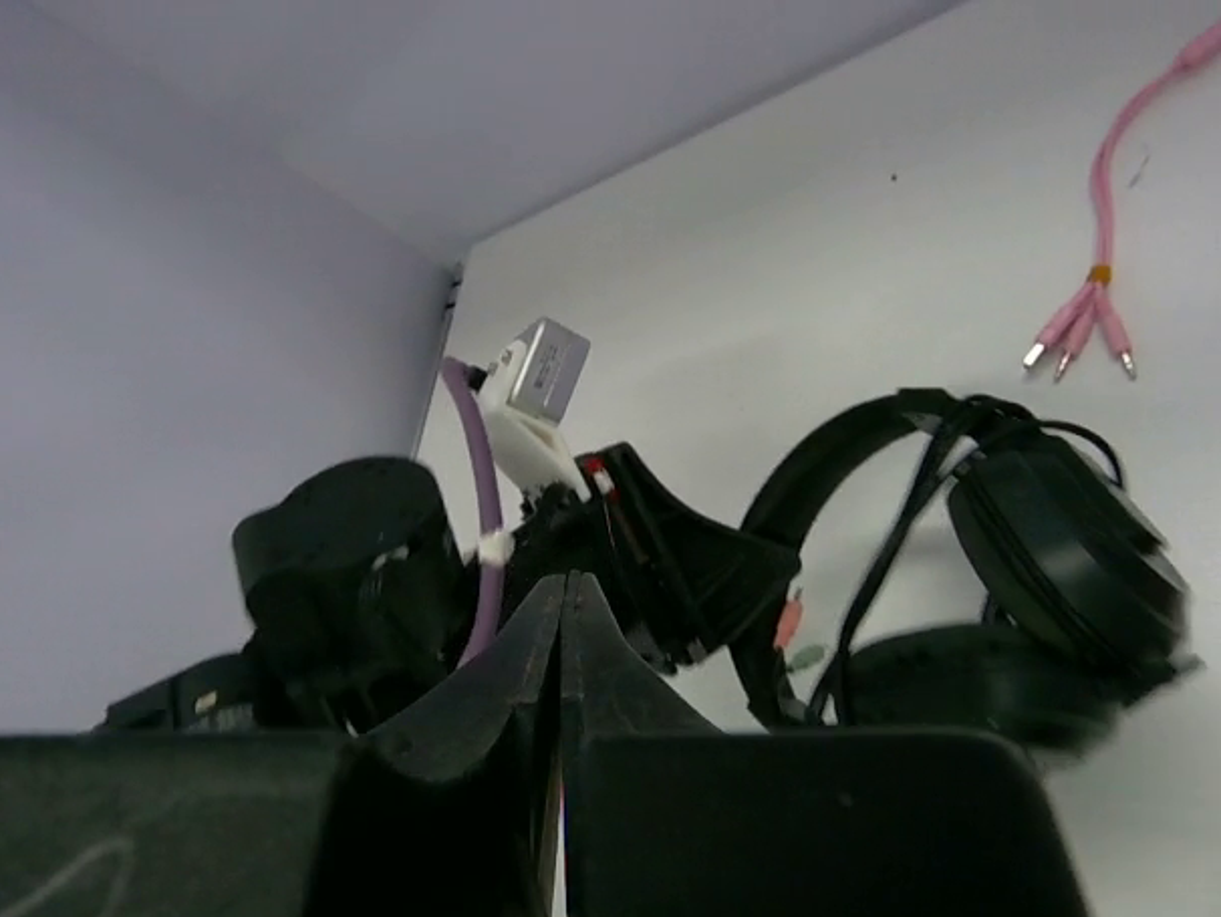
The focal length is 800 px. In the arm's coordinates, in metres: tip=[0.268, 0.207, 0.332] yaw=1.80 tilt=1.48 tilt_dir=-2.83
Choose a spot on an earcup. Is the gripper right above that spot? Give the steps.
Earcup: at (970, 676)
Going straight down, the gripper lands at: (1078, 816)
Error right in the image ≈ 0.012 m, ignoring height (the point only appears left of the landing spot because of the viewpoint)
Error up in the image ≈ 0.025 m
Image right, in the arm's axes = (cos(yaw), sin(yaw)) = (cos(1.80), sin(1.80)) = (-0.227, 0.974)
Image up, in the arm's axes = (-sin(yaw), cos(yaw)) = (-0.974, -0.227)
Move = error right × image right + error up × image up = 0.012 × (-0.227, 0.974) + 0.025 × (-0.974, -0.227) = (-0.027, 0.006) m
Target = tip + move = (0.268, 0.207) + (-0.027, 0.006) = (0.241, 0.213) m
Length of the move = √((-0.027)² + 0.006²) = 0.028 m
Lined up (within 0.02 m)? 0.028 ≥ 0.02, so no
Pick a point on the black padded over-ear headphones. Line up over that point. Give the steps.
Black padded over-ear headphones: at (1078, 633)
Going straight down, the gripper lands at: (1078, 816)
Error right in the image ≈ 0.047 m
Error up in the image ≈ 0.031 m
Image right, in the arm's axes = (cos(yaw), sin(yaw)) = (cos(1.80), sin(1.80)) = (-0.227, 0.974)
Image up, in the arm's axes = (-sin(yaw), cos(yaw)) = (-0.974, -0.227)
Move = error right × image right + error up × image up = 0.047 × (-0.227, 0.974) + 0.031 × (-0.974, -0.227) = (-0.041, 0.039) m
Target = tip + move = (0.268, 0.207) + (-0.041, 0.039) = (0.227, 0.246) m
Length of the move = √((-0.041)² + 0.039²) = 0.057 m
Lined up already (within 0.02 m)? 0.057 ≥ 0.02, so no
